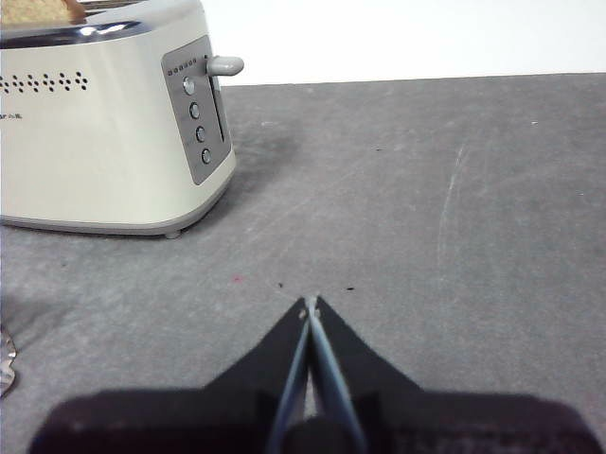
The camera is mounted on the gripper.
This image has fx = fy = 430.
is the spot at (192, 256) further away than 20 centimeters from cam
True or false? true
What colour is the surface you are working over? Dark grey
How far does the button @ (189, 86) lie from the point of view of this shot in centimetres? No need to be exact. 35 centimeters
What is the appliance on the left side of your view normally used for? Toasting bread
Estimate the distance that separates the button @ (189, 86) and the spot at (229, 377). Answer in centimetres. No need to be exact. 31 centimeters
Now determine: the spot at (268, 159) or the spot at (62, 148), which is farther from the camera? the spot at (268, 159)
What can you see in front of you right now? A cream toaster with bread in it stands at the left of a dark grey, scuffed surface, with my gripper at the bottom of the view and part of a shiny object at the left edge.
